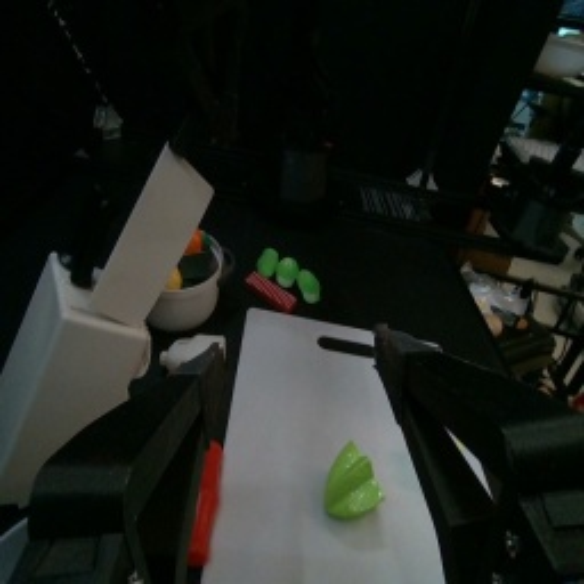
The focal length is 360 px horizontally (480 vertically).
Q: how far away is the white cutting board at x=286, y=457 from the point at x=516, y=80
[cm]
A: Straight line: 79.9 centimetres.
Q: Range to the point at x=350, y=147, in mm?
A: Roughly 843 millimetres.
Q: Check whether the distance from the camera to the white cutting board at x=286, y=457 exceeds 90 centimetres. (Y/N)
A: N
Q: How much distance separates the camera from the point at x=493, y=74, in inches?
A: Close to 30.2 inches.
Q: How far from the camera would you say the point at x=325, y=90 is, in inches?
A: 24.8 inches.
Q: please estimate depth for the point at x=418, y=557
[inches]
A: 12.3 inches or so.
